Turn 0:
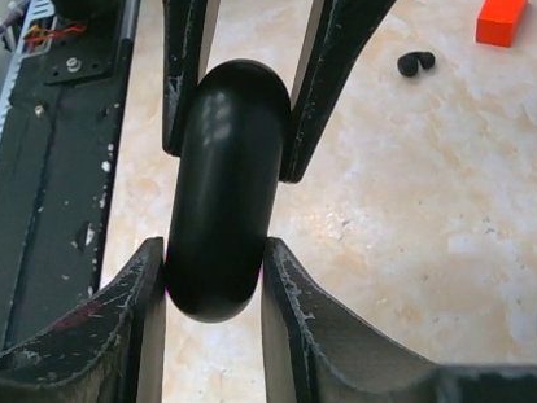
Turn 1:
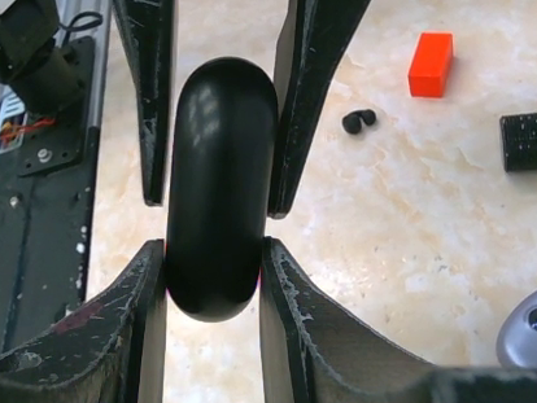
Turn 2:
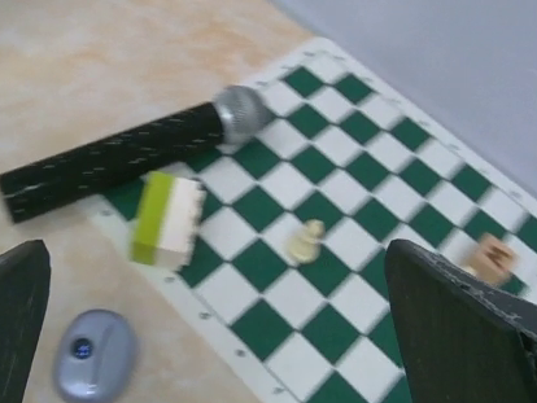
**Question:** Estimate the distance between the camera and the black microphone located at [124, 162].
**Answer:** Roughly 44 centimeters.

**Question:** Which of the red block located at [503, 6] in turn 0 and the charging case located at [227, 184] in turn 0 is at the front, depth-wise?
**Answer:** The charging case.

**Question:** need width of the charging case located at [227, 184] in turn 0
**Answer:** Roughly 2 centimeters.

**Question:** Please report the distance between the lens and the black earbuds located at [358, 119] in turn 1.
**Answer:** Roughly 45 centimeters.

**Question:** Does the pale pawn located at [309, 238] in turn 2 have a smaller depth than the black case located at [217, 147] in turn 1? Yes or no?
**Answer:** No.

